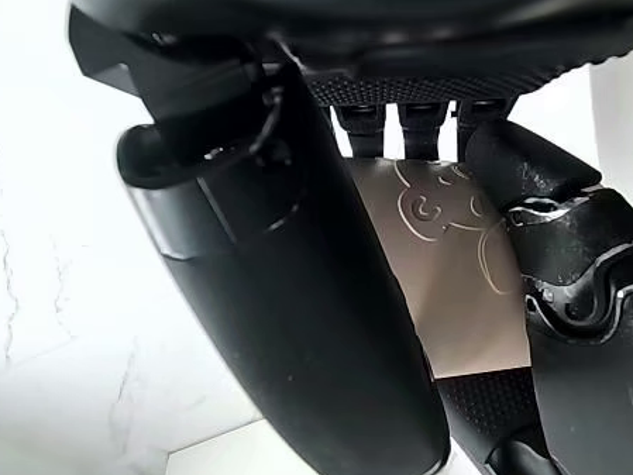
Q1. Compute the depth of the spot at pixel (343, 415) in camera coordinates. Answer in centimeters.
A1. Around 8.1 centimeters

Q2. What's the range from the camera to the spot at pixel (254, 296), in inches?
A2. Around 2.8 inches

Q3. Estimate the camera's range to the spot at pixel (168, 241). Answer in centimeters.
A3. Around 6.7 centimeters

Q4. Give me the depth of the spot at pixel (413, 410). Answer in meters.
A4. Around 0.086 meters

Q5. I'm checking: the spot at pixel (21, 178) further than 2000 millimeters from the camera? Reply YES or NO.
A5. NO

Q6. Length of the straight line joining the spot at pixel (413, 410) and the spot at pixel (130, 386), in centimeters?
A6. Around 126.5 centimeters

